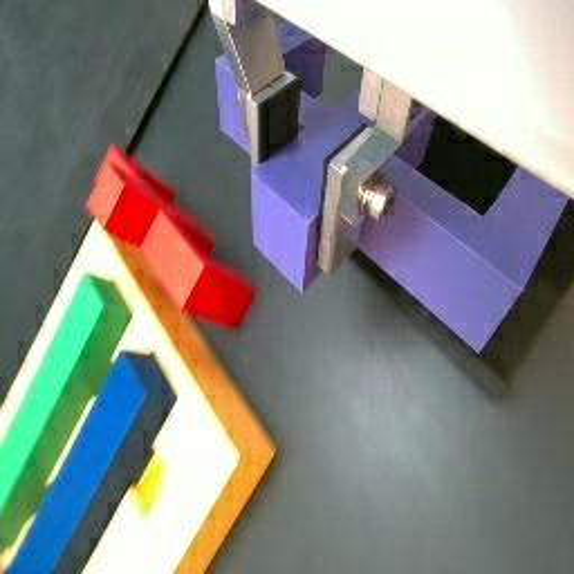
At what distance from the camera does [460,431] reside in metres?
0.213

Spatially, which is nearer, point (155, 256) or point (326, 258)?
point (326, 258)

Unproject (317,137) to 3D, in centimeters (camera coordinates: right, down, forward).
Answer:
(1.7, -5.2, 16.1)

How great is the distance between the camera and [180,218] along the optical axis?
11.71 inches

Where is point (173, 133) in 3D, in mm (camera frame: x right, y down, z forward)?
(-117, -128, 383)

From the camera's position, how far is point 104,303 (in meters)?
0.265

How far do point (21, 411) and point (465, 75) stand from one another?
0.354 m

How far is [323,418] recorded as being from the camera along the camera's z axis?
0.254 meters

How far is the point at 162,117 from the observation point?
0.397 m

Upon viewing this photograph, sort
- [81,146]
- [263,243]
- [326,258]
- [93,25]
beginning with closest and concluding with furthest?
[326,258]
[263,243]
[93,25]
[81,146]

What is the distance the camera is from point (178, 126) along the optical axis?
38.2cm

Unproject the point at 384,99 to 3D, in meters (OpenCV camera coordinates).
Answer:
(0.033, -0.045, 0.110)

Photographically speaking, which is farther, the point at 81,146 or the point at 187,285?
the point at 81,146

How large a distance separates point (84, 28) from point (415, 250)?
0.393m

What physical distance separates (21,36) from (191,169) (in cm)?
20.0

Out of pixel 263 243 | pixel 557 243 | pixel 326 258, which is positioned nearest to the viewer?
pixel 326 258

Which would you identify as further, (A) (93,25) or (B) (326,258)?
(A) (93,25)

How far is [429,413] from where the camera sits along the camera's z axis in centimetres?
22.2

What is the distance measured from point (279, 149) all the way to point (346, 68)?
0.577 ft

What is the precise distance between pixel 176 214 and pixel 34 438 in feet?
0.574

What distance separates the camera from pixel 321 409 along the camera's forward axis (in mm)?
256

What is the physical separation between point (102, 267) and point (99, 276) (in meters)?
0.026

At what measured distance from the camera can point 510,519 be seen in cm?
19.5
